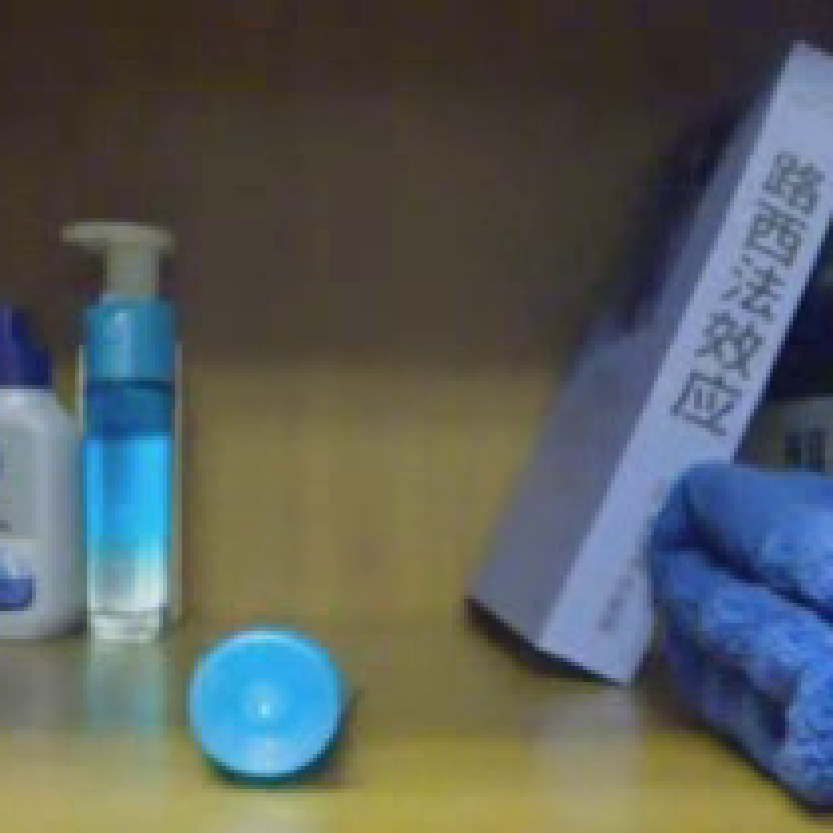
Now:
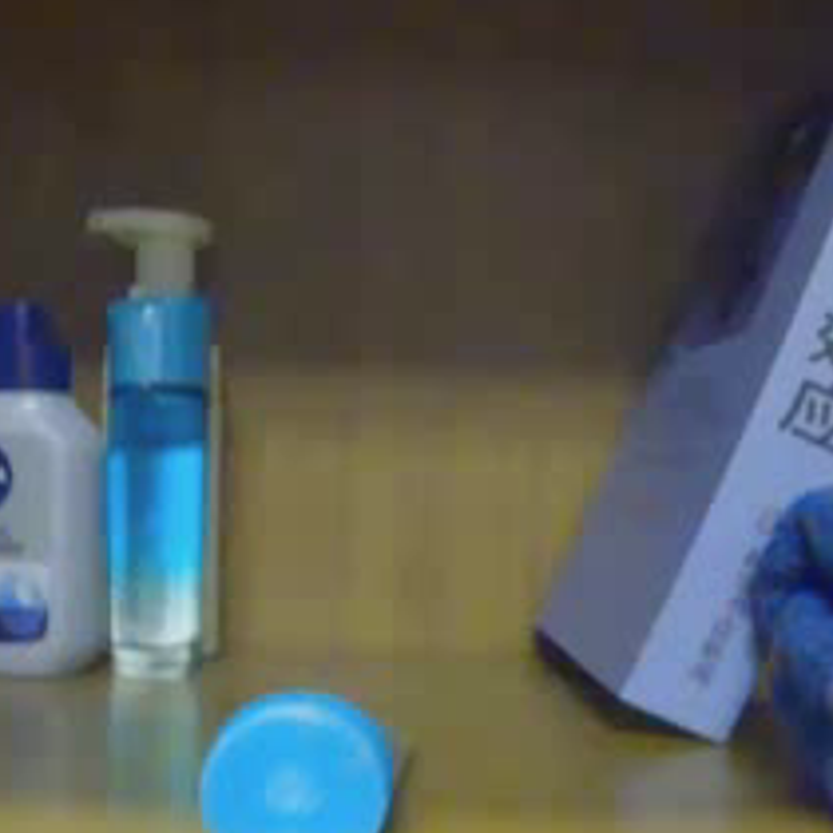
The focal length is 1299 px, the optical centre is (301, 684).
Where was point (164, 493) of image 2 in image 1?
[134, 477]
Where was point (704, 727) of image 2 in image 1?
[610, 671]
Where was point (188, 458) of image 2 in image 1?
[155, 445]
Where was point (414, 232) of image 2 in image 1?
[354, 240]
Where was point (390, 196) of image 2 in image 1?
[333, 208]
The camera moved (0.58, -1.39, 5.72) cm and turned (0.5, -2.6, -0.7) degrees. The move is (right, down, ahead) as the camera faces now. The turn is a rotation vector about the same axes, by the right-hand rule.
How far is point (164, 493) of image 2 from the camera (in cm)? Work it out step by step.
In image 1: (134, 477)
Lens distortion: too large to triangulate
Estimated depth ≈ 44.2 cm
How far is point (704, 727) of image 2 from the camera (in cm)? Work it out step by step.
In image 1: (610, 671)
Lens distortion: too large to triangulate
Estimated depth ≈ 34.4 cm
